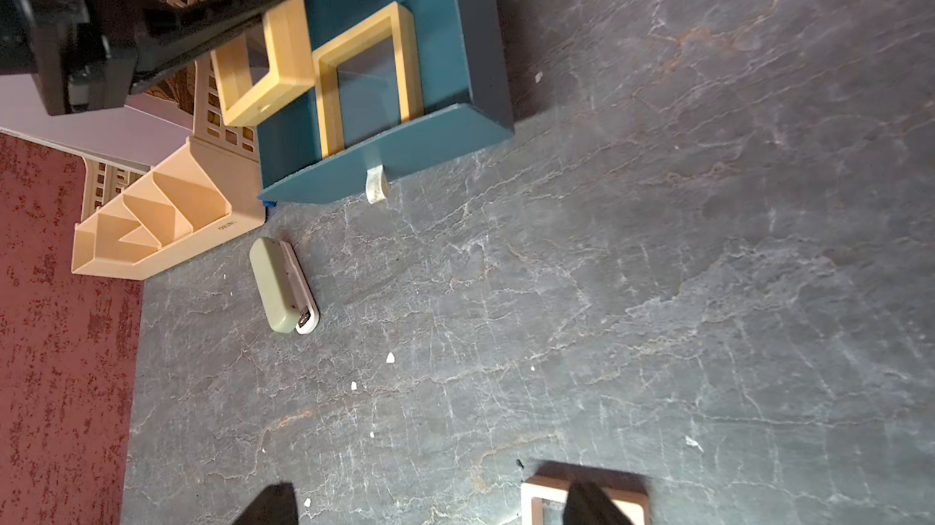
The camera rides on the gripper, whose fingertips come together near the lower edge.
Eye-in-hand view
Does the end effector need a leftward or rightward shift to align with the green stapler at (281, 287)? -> left
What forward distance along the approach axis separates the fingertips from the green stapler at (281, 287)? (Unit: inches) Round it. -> 11
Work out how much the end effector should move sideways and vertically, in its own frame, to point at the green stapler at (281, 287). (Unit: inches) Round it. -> 5 to the left and 4 down
